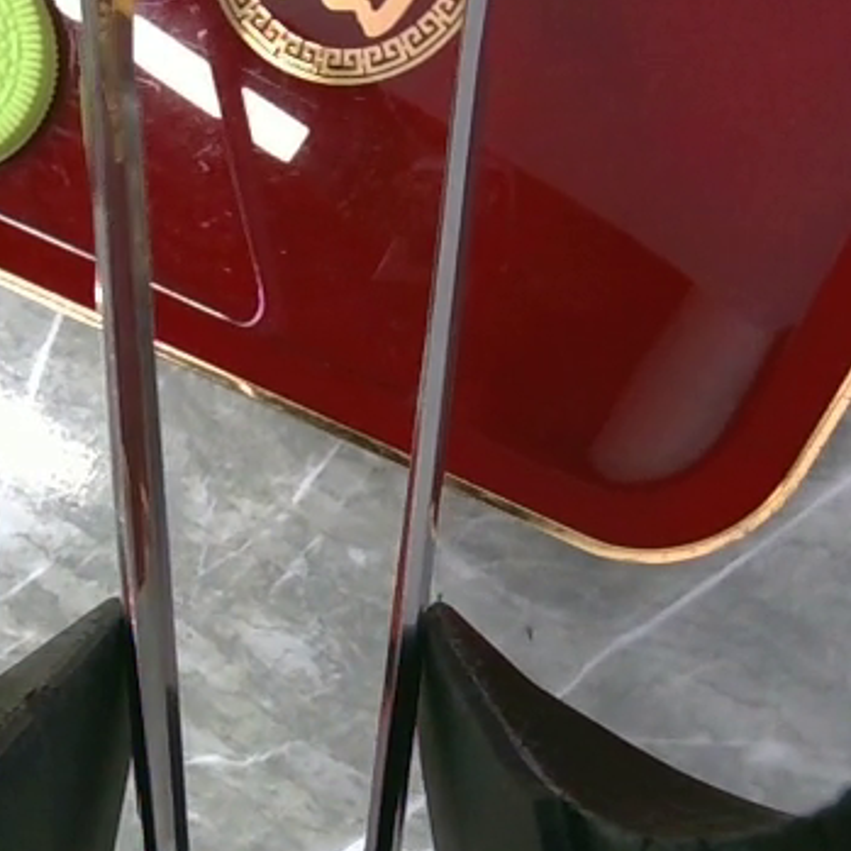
Moving sideways at a steady speed, the small red tray located at (747, 123) would exit the picture quickest by heading which way, right or left?
Answer: right
Pushed sideways the long way to the frame's border, which border does the small red tray located at (747, 123) hit, right or left?
Answer: left
